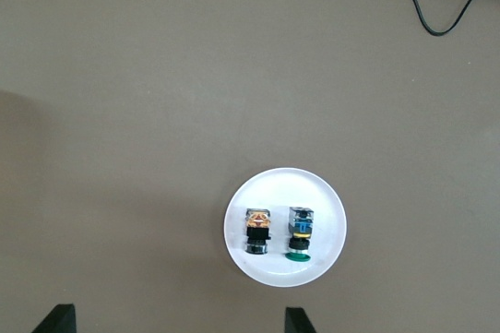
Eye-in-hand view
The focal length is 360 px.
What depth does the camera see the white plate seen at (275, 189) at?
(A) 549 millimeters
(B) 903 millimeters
A
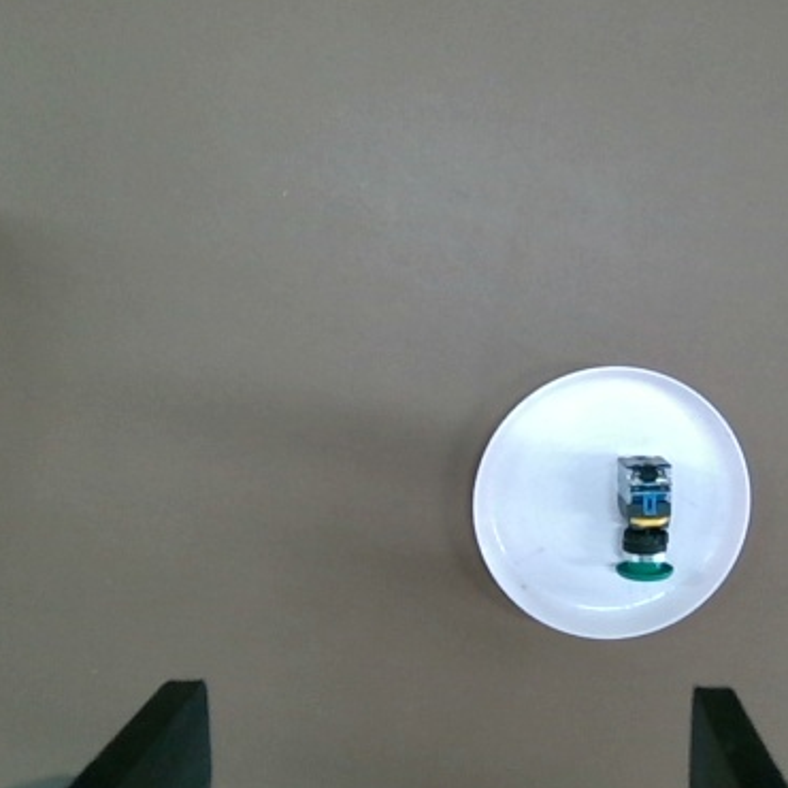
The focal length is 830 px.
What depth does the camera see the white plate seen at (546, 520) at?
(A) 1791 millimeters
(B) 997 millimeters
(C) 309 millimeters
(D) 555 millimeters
D
